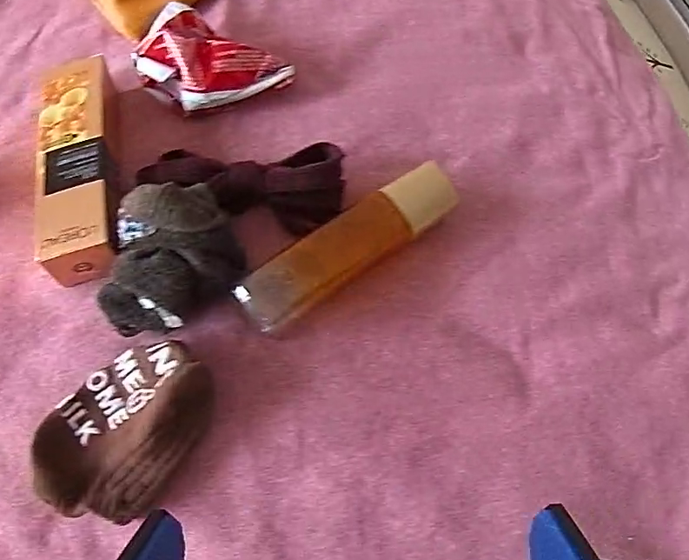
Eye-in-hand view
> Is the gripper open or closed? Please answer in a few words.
The gripper is open.
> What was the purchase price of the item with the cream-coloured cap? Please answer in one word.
Unknown
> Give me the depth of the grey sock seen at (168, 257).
8.5 inches
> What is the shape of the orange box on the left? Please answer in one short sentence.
It is a long, narrow rectangular box.
